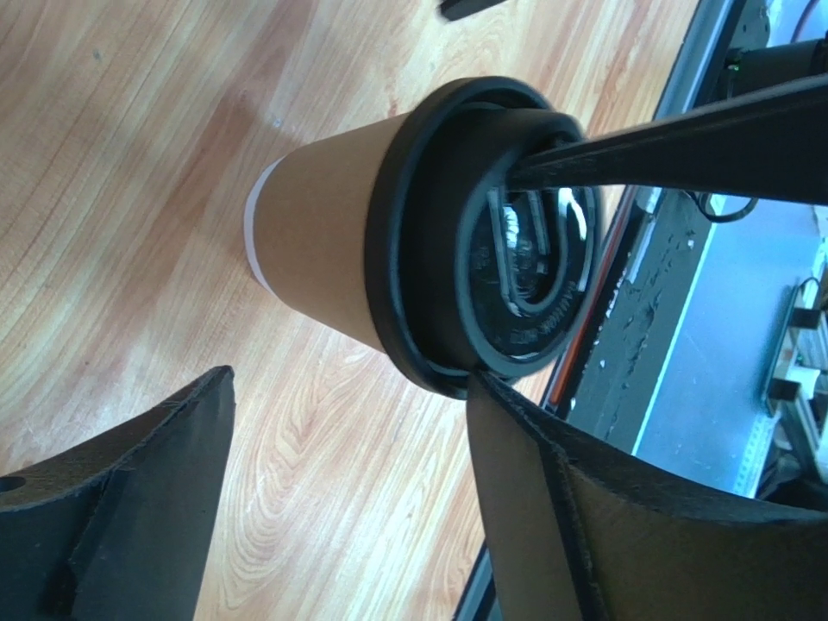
From which side of the photo should a sideways-moving cover start so that the tan paper cup at (324, 253) stays visible longer than the black lid at (486, 253), left or right?
right
False or true: from the camera, it is false that the black lid at (486, 253) is left of the tan paper cup at (324, 253)?
true
